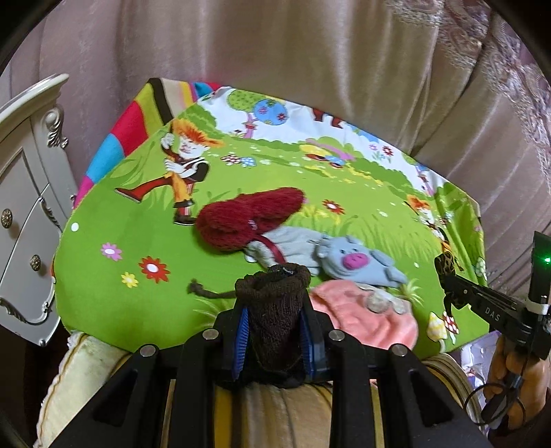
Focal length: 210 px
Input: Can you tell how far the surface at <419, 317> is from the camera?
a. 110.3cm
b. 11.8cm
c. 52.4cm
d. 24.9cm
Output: d
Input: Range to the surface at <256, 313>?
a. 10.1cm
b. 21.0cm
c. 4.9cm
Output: a
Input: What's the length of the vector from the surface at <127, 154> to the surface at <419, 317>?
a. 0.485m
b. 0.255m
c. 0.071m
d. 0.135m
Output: a
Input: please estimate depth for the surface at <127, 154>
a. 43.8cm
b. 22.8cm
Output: b
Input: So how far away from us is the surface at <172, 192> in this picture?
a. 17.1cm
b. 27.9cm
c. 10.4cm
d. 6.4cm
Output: b
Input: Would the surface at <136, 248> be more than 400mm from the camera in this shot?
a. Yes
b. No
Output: b
